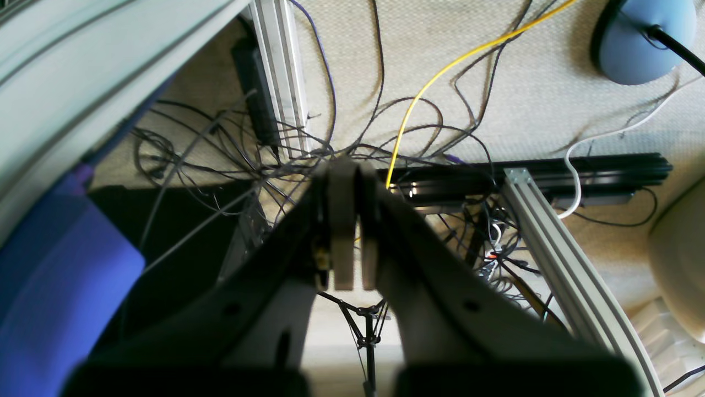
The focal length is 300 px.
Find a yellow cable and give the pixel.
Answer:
[441, 72]

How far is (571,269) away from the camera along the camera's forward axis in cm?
51.6

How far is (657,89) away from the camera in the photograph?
1.957 feet

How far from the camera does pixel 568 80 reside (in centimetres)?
58.2

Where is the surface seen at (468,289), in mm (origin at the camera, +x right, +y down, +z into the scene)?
(24, 19, 63)

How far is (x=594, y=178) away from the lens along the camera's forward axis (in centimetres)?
69.9

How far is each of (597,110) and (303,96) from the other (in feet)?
2.003

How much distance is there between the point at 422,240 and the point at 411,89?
1.861 feet

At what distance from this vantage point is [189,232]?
65.0 centimetres

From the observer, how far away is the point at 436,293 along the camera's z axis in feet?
0.203

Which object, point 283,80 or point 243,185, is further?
point 243,185

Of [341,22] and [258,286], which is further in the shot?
[341,22]

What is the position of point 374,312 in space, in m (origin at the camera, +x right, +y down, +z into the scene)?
(0.070, 0.366, 0.976)

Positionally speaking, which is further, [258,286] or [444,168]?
[444,168]

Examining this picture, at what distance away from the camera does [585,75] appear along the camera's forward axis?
577 mm

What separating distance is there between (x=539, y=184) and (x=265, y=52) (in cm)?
64.6

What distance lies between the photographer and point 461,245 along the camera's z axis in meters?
0.890

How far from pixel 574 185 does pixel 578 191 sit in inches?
1.05
